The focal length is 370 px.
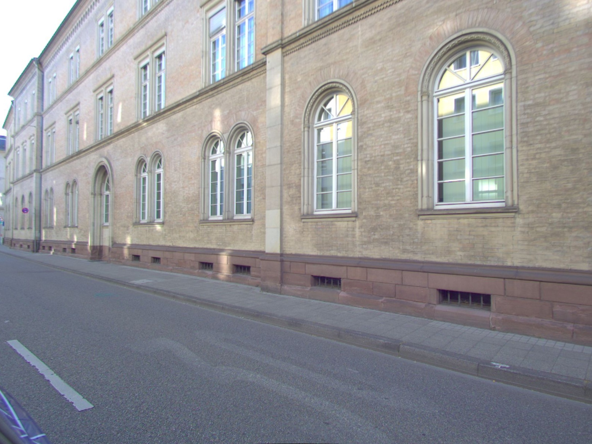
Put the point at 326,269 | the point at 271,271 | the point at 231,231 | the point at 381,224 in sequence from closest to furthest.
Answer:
the point at 381,224 → the point at 326,269 → the point at 271,271 → the point at 231,231

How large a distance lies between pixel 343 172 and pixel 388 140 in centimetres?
131

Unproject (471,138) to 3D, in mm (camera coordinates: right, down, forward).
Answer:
(2896, -1341, 6041)

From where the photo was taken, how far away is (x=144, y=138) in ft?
50.0

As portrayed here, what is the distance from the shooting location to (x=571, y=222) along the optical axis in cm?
492

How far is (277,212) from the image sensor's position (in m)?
8.88

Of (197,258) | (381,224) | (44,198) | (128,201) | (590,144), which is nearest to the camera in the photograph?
(590,144)

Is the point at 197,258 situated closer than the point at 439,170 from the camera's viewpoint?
No

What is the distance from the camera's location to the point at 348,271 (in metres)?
7.39

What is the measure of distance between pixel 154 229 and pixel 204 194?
3.65 metres

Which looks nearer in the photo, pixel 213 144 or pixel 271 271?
pixel 271 271

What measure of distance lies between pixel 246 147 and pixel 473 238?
696 cm

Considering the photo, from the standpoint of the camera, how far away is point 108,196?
758 inches

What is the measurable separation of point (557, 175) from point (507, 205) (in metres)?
0.75

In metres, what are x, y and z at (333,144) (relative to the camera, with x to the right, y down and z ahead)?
(0.82, -1.66, 8.05)

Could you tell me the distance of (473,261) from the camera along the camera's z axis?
578 centimetres

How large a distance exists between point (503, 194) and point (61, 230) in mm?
25473

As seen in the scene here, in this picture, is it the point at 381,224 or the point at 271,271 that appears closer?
the point at 381,224

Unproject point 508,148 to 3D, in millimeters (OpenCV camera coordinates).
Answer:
(3159, -1052, 5430)

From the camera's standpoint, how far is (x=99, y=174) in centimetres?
1935

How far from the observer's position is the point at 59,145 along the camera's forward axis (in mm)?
24612

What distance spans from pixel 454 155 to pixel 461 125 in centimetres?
52

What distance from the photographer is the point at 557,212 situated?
503 cm
